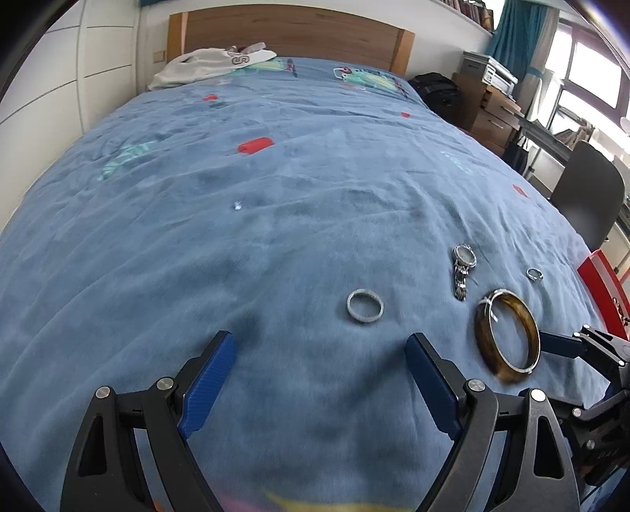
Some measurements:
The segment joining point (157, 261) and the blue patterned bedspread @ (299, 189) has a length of 12.3 cm.
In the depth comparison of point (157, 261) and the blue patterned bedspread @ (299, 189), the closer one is point (157, 261).
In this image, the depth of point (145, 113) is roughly 35.0 cm.
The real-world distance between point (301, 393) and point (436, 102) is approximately 168.9 cm.
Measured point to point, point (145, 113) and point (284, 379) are 59.7 cm apart.
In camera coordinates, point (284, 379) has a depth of 9.9 cm.
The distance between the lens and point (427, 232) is 18.4 cm.
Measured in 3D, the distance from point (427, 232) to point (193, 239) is 17.6 cm.
